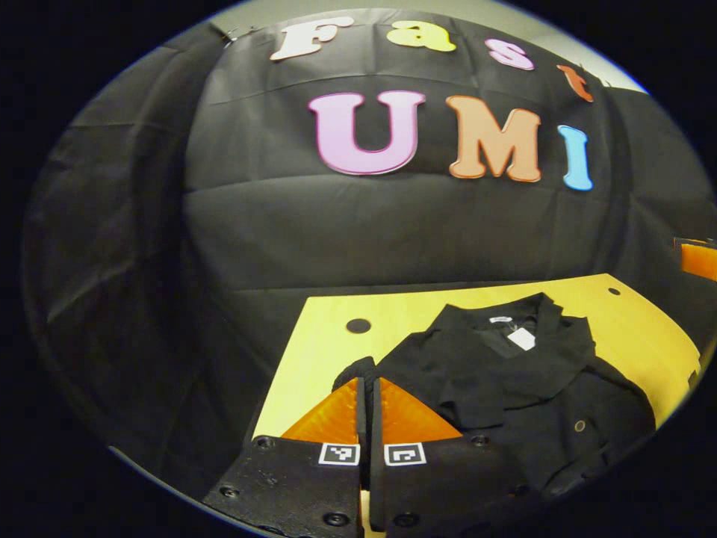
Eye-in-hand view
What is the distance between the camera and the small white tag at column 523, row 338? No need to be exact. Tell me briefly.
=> From the lens, the small white tag at column 523, row 338 is about 34 cm away.
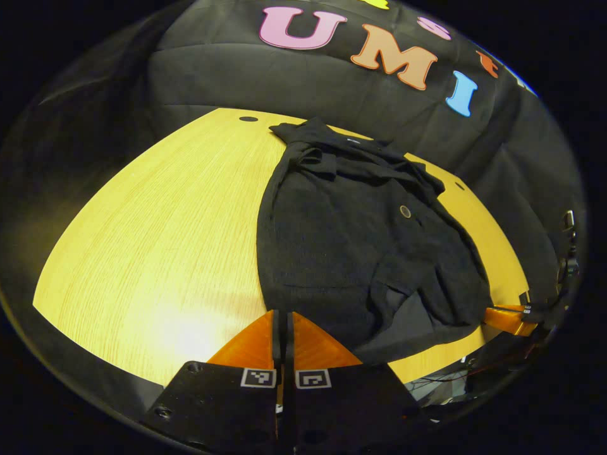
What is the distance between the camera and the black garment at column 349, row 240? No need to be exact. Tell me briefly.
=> From the lens, the black garment at column 349, row 240 is about 21 cm away.
